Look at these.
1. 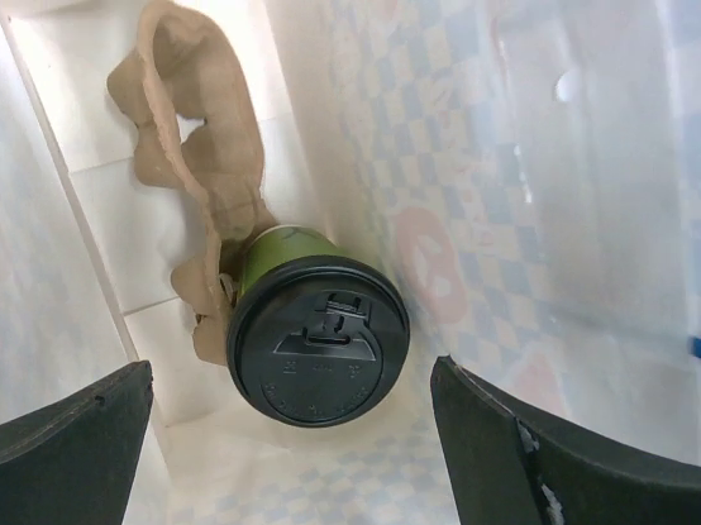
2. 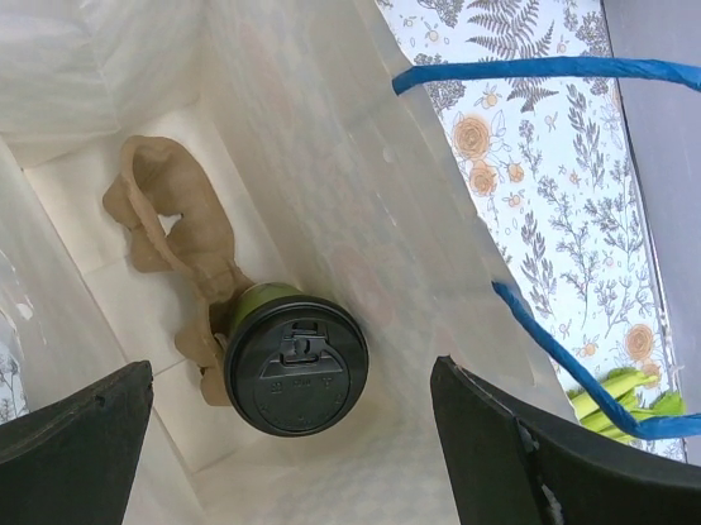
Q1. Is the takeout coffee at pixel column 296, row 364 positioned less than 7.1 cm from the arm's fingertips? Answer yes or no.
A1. no

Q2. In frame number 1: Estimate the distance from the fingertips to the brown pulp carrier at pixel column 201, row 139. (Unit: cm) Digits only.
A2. 19.5

